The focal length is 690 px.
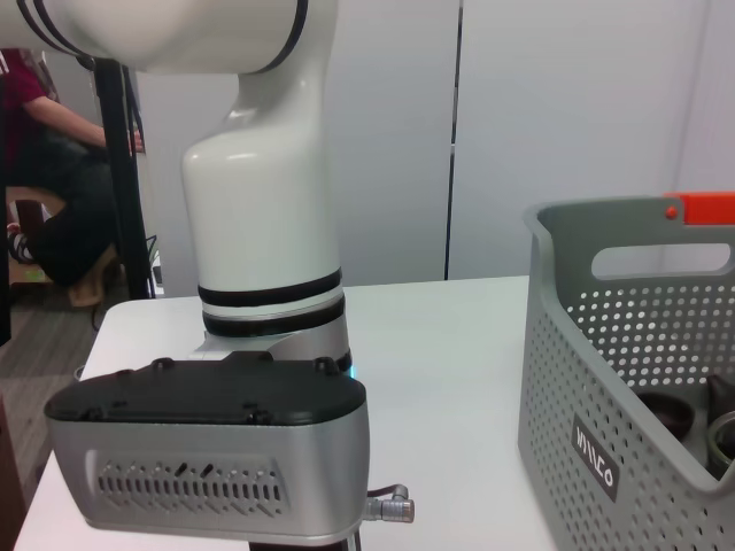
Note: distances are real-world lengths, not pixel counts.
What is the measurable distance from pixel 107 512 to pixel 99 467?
18 millimetres

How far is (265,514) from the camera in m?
0.23

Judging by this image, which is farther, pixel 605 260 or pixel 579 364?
pixel 605 260

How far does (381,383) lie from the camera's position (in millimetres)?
637

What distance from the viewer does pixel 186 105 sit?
828 mm

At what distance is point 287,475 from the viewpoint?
22.2 centimetres

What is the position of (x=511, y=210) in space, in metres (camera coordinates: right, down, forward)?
(0.184, -0.094, 0.933)

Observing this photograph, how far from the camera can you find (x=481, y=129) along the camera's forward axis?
2.909 feet

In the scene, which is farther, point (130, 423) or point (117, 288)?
point (117, 288)

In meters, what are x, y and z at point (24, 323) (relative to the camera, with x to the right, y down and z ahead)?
(-1.189, 0.145, 2.391)

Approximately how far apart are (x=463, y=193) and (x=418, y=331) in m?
0.27

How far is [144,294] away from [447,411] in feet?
2.90

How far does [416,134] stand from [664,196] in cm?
42.8

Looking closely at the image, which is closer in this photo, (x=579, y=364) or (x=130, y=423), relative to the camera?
(x=130, y=423)

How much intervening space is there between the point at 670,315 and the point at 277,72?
39.0cm

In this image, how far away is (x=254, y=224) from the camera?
287 millimetres

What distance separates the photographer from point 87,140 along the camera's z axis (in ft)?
7.33

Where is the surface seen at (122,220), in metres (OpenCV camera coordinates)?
(-0.453, -0.108, 1.261)

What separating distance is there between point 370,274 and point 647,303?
0.48m

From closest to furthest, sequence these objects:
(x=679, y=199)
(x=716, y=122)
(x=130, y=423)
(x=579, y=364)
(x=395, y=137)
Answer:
(x=130, y=423), (x=579, y=364), (x=679, y=199), (x=716, y=122), (x=395, y=137)

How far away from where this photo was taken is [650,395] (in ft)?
1.87

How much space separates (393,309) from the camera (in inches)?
30.62

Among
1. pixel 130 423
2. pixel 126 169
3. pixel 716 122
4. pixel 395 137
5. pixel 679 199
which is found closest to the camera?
pixel 130 423
